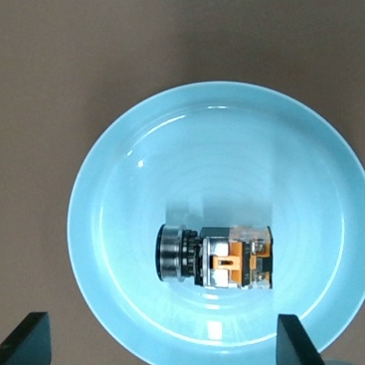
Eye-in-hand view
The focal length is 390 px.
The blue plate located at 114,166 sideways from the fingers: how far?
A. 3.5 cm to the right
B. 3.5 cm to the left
B

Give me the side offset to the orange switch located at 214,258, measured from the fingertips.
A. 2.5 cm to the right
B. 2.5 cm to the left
A

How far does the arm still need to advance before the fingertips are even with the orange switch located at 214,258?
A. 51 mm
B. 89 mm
A

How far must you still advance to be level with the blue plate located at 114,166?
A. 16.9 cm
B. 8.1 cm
B

